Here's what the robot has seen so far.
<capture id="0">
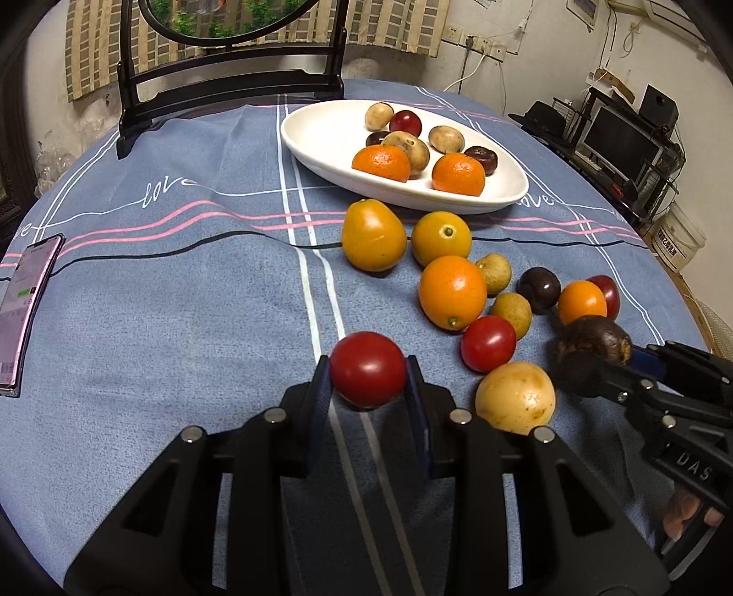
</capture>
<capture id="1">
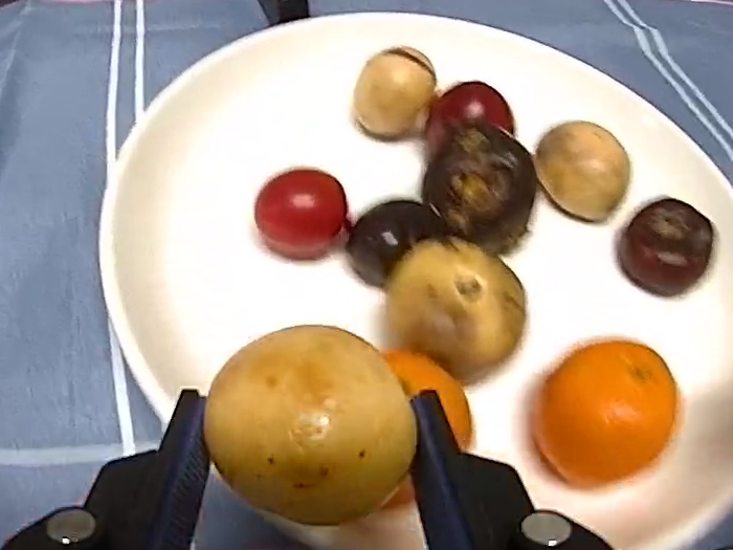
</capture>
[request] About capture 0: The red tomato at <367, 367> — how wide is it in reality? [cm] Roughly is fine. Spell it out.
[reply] Three centimetres.
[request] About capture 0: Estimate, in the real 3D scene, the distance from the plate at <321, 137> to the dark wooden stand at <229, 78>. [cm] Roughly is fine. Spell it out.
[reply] Twenty-three centimetres.
